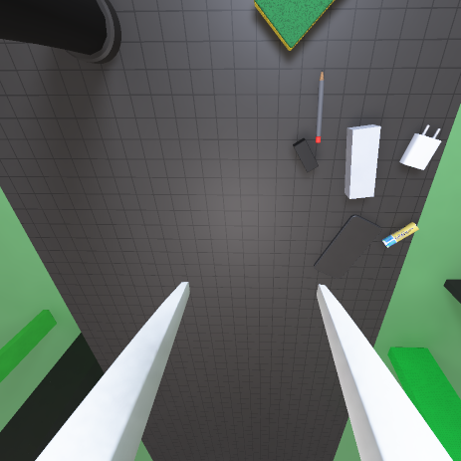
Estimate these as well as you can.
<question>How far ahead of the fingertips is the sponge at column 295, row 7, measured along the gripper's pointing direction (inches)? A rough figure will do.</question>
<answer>11 in</answer>
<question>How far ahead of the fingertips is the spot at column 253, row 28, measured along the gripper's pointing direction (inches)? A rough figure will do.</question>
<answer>12 in</answer>
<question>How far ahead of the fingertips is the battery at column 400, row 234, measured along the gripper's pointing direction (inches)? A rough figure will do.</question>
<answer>11 in</answer>
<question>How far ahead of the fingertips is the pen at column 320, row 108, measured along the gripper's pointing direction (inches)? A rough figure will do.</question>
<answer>11 in</answer>
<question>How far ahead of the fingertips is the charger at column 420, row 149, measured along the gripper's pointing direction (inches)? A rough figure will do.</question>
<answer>11 in</answer>
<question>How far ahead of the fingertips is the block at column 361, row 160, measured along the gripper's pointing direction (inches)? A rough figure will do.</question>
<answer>10 in</answer>
